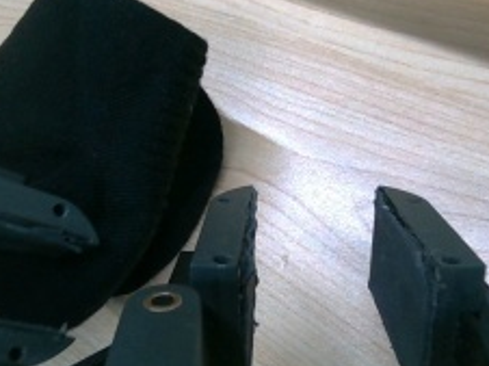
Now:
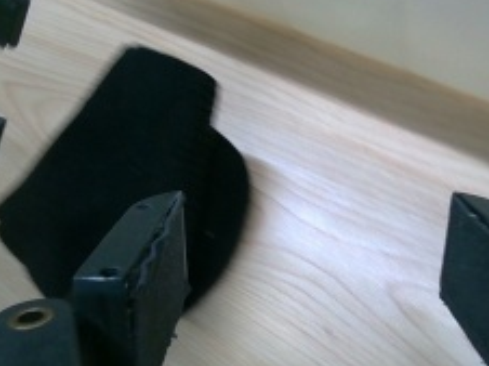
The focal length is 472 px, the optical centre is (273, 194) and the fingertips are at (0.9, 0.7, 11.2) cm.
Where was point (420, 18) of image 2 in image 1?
out of view
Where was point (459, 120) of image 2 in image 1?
[446, 13]
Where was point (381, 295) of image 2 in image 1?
[347, 215]
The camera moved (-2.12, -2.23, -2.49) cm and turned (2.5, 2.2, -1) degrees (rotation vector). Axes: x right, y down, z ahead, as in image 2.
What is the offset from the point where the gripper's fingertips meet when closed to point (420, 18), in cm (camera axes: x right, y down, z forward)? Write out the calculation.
Match in image 1: out of view, so can't triangulate
Depth ≈ 15.3 cm
Right of the camera = (x - centre x) * depth / focal length = (420 - 273) * 15.3 / 472 = 4.8 cm
Down from the camera = (y - centre y) * depth / focal length = (18 - 194) * 15.3 / 472 = -5.7 cm
From the fingertips = (right, down, depth) - fingertips = (4.8, -5.7, 15.3) - (0.9, 0.7, 11.2) = (3.9, -6.4, 4.1) cm
Between the fingers? no
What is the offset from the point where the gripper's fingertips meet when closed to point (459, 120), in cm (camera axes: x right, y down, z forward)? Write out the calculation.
Match in image 1: (446, 13)
Lens distortion: small
With the camera's turn undone = (446, 13) rotated by (-2.5, -2.2, 1) degrees = (426, 41)
Disparity in y = 41 - 120 = -79 px
Pixels from centre = 41 - 194 = -153 px
Depth = (focal length * move down - pixels from centre * move ahead) / disparity = (472 * (-2.23) - (-153) * (-2.49)) / (-79) = (-1052.56 - 380.97) / (-79) = -1433.53 / (-79) = 18.1 cm
Right of the camera = (x - centre x) * depth / focal length = (459 - 273) * 18.1 / 472 = 7.1 cm
Down from the camera = (y - centre y) * depth / focal length = (120 - 194) * 18.1 / 472 = -2.8 cm
From the fingertips = (right, down, depth) - fingertips = (7.1, -2.8, 18.1) - (0.9, 0.7, 11.2) = (6.2, -3.5, 6.9) cm
Between the fingers? no
